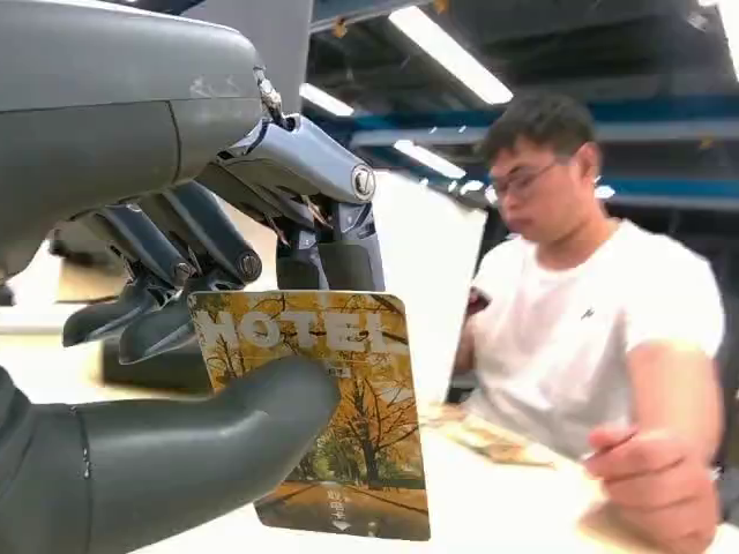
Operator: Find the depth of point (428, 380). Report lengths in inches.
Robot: 24.0
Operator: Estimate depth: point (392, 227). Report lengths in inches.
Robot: 20.0
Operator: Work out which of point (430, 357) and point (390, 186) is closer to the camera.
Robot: point (390, 186)
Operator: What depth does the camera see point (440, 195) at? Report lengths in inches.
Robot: 21.8
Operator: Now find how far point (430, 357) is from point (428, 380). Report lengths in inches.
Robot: 1.2
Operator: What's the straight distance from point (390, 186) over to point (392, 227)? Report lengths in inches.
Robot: 1.6
